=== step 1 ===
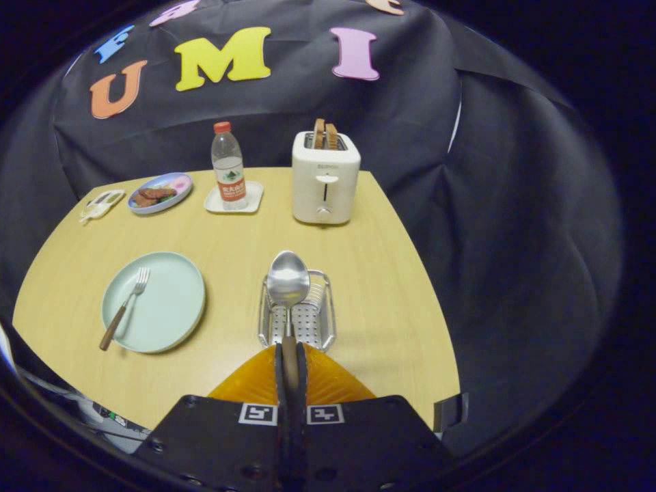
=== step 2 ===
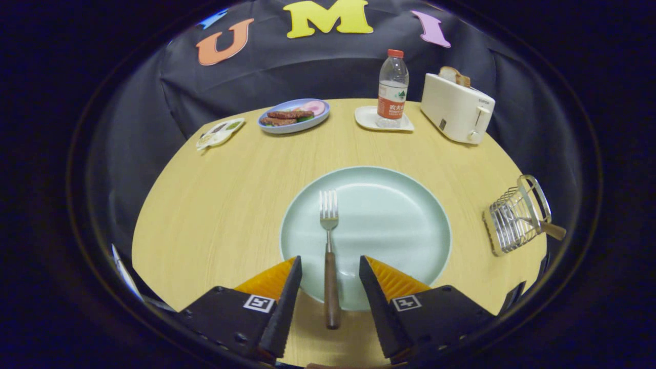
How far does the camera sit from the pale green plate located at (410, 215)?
Maybe 8.1 inches.
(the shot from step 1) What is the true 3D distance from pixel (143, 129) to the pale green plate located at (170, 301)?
About 32.0 inches, straight-line.
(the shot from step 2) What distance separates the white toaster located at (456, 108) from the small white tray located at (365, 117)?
Looks like 9.6 inches.
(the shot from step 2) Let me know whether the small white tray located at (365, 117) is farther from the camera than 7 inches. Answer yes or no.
Yes
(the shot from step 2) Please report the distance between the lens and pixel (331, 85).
About 22.1 inches from the camera.
